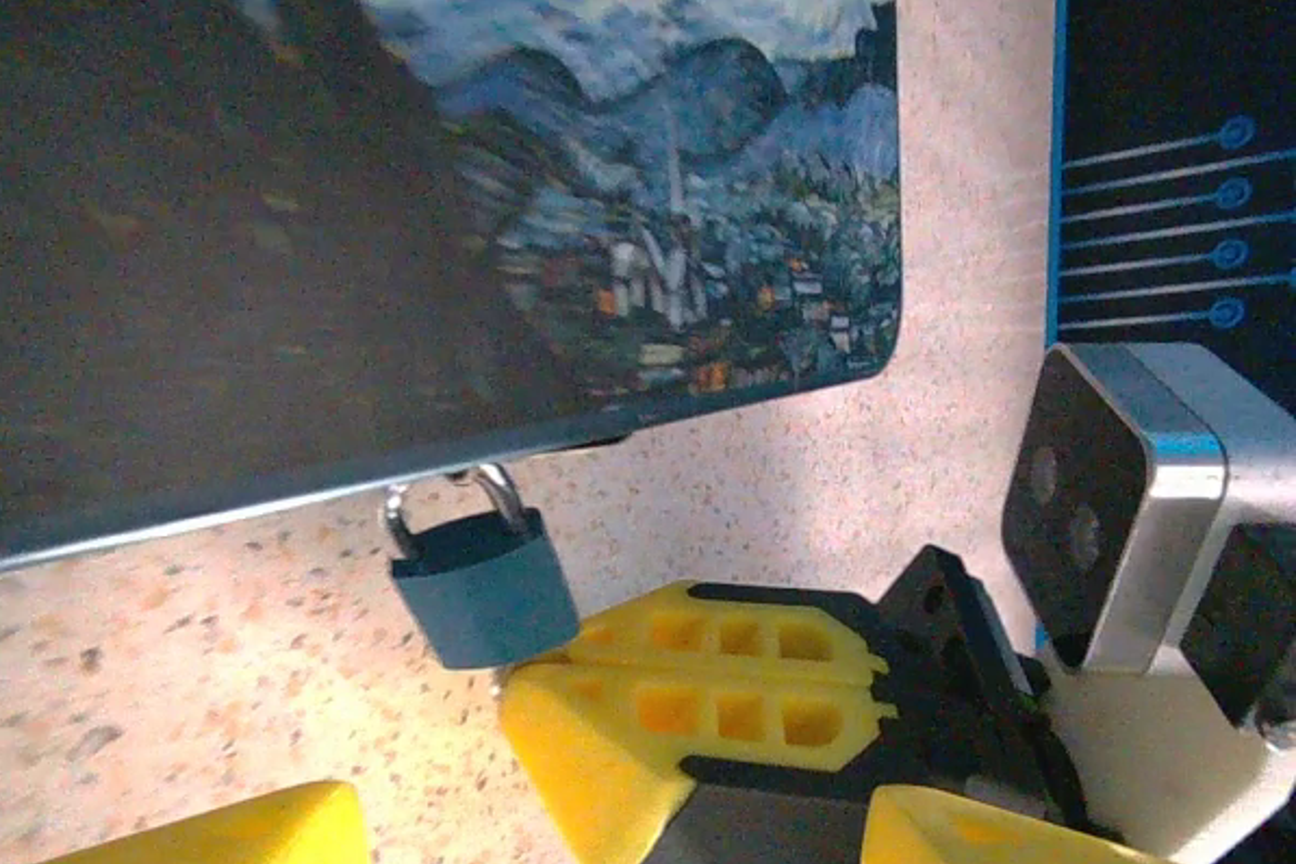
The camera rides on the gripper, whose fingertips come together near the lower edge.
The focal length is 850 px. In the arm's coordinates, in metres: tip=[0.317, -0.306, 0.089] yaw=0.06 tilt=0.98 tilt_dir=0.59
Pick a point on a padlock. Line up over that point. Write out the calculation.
Padlock: pixel (483, 591)
Where the gripper would land: (250, 709)
Error right in the image ≈ 0.015 m
Error up in the image ≈ 0.021 m
Image right, in the arm's axes = (cos(yaw), sin(yaw)) = (cos(0.06), sin(0.06)) = (0.998, 0.060)
Image up, in the arm's axes = (-sin(yaw), cos(yaw)) = (-0.060, 0.998)
Move = error right * image right + error up * image up = 0.015 * (0.998, 0.060) + 0.021 * (-0.060, 0.998) = (0.014, 0.022) m
New position = tip + move = (0.317, -0.306) + (0.014, 0.022) = (0.331, -0.284) m
Length of the move = sqrt(0.014^2 + 0.022^2) = 0.026 m
Lined up to begin with (within 0.02 m)? 0.026 >= 0.02, so no
